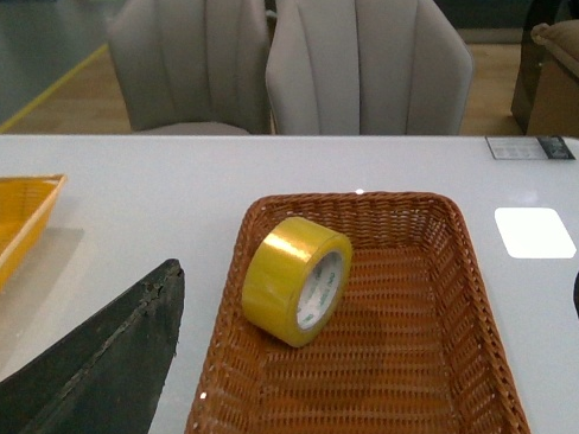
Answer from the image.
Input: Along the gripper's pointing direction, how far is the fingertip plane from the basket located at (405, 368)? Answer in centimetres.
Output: Around 21.4 cm forward.
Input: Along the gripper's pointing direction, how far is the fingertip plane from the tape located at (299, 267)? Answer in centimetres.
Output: Around 24.3 cm forward.
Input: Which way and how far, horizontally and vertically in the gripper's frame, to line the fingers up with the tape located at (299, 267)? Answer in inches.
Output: Move 1.8 in left and 8.5 in down.
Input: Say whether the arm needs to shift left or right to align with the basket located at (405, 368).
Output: Right for the basket located at (405, 368).
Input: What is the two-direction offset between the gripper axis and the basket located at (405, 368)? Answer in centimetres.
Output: It's 5.2 cm right and 31.5 cm down.
